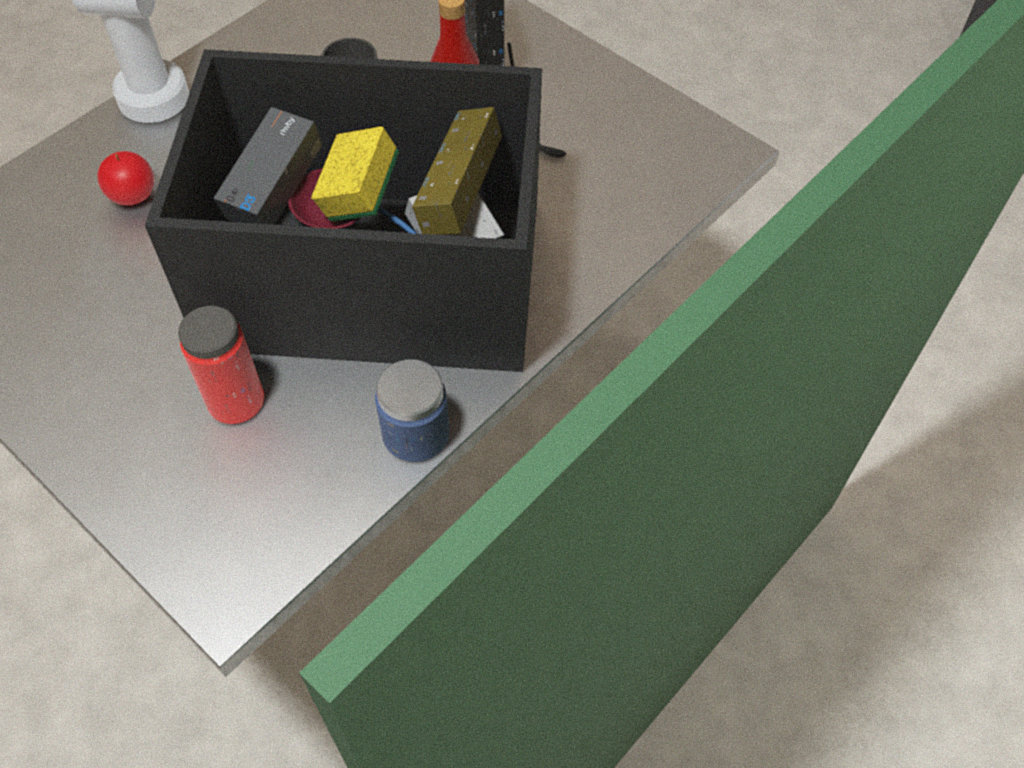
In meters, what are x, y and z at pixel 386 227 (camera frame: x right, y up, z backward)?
(-0.157, 0.196, -1.363)

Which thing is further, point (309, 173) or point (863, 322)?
point (309, 173)

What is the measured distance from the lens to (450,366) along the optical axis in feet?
4.11

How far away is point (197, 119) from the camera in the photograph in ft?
3.87

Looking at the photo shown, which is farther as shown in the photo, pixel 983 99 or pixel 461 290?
pixel 461 290

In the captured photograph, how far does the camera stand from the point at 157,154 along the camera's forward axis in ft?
4.70

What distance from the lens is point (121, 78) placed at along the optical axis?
4.789 ft

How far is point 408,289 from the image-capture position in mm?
1135

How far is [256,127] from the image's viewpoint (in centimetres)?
130.0

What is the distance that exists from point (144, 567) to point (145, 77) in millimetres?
669

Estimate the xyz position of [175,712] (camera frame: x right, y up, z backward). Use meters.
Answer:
(-0.535, -0.522, -1.730)

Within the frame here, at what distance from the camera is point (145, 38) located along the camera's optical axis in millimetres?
1381

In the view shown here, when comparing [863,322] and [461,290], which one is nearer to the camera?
[863,322]

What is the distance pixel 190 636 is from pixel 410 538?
32.52 inches

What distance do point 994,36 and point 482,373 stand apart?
26.59 inches

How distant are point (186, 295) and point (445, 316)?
11.05 inches

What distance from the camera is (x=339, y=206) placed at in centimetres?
115.6
